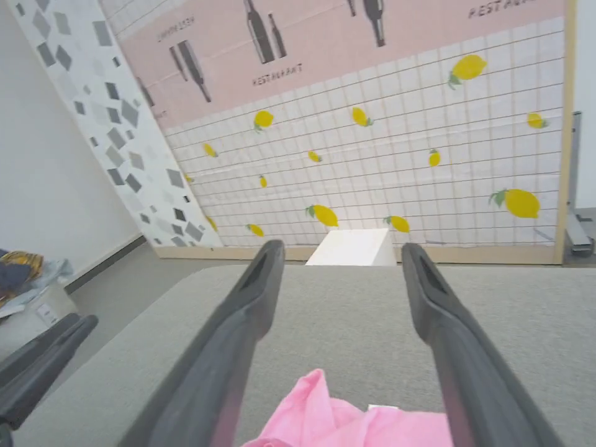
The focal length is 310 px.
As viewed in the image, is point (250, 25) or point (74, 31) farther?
point (74, 31)

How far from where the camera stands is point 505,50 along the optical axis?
597 millimetres

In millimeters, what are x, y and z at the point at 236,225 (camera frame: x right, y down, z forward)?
(-251, 9, 1320)

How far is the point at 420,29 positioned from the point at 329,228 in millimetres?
647

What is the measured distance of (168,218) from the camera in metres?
1.520

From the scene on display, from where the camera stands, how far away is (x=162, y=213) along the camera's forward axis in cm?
151.9

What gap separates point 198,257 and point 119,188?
500mm

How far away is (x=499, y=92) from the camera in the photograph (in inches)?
25.14

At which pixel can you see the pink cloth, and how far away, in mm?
[345, 421], 246 mm

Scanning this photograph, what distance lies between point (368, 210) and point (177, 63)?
2.554 ft

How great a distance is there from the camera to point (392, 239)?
3.228 ft

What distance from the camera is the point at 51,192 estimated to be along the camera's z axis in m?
1.767

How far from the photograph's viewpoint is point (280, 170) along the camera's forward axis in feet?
3.459

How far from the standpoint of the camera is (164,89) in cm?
111.1

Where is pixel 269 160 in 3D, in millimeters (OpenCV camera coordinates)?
(-91, -212, 1052)

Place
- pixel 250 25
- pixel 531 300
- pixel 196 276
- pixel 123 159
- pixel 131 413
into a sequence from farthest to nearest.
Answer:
pixel 123 159, pixel 250 25, pixel 196 276, pixel 131 413, pixel 531 300

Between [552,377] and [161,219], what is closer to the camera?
[552,377]

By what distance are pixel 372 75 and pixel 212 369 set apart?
0.827m
